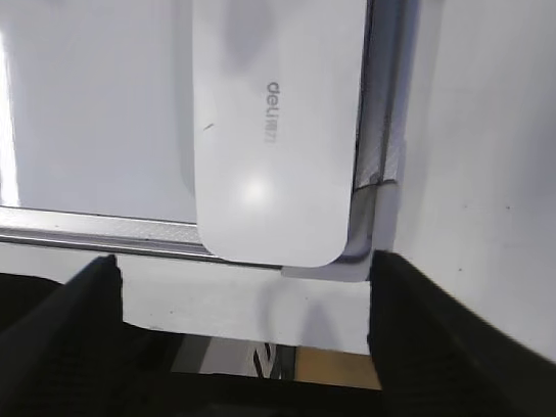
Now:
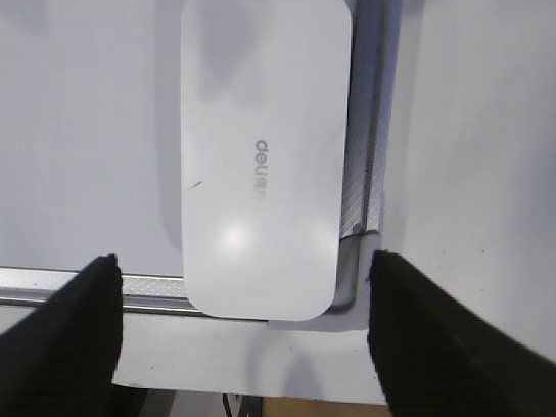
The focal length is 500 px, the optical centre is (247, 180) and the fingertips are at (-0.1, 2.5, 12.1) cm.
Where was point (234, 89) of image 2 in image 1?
[245, 30]
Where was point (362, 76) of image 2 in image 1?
[383, 17]
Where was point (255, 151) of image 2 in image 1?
[266, 93]
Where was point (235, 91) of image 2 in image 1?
[246, 32]
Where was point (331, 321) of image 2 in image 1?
[346, 270]
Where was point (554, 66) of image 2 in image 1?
out of view
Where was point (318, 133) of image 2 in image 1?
[331, 73]
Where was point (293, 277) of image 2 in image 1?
[305, 222]
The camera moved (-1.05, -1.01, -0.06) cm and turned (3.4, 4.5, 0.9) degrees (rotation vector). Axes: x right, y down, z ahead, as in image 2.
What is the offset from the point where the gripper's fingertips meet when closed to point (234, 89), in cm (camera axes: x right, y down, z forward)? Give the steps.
Same point in image 1: (245, 30)
Lens distortion: small
Corrected for the turn = (245, 30) rotated by (-3.4, -4.5, -0.9) degrees = (204, 62)
Disparity in x = 204 − 234 = -30 px
Pixels from centre = 204 − 247 = -43 px
Depth = (focal length × move right − pixels from centre × move ahead) / disparity = (500 × (-1.05) − (-43) × (-0.06)) / (-30) = (-525 − 2.58) / (-30) = -527.58 / (-30) = 17.6 cm
Right of the camera = (x − centre x) × depth / focal length = (234 − 247) × 17.6 / 500 = -0.5 cm
Down from the camera = (y − centre y) × depth / focal length = (89 − 180) × 17.6 / 500 = -3.2 cm
Offset = (right, down, depth) − fingertips = (-0.5, -3.2, 17.6) − (-0.1, 2.5, 12.1) = (-0.4, -5.7, 5.5) cm
If I closed now, would that point be between the fingertips? no
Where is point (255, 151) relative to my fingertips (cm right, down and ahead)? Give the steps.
Same point in image 1: (266, 93)
Lens distortion: small
Corrected for the turn = (266, 93) rotated by (-3.4, -4.5, -0.9) degrees = (226, 123)
Disparity in x = 226 − 255 = -29 px
Pixels from centre = 226 − 247 = -21 px
Depth = (focal length × move right − pixels from centre × move ahead) / disparity = (500 × (-1.05) − (-21) × (-0.06)) / (-29) = (-525 − 1.26) / (-29) = -526.26 / (-29) = 18.1 cm
Right of the camera = (x − centre x) × depth / focal length = (255 − 247) × 18.1 / 500 = 0.3 cm
Down from the camera = (y − centre y) × depth / focal length = (151 − 180) × 18.1 / 500 = -1.0 cm
Offset = (right, down, depth) − fingertips = (0.3, -1.0, 18.1) − (-0.1, 2.5, 12.1) = (0.4, -3.5, 6.0) cm
If I closed now, would that point be between the fingertips? no
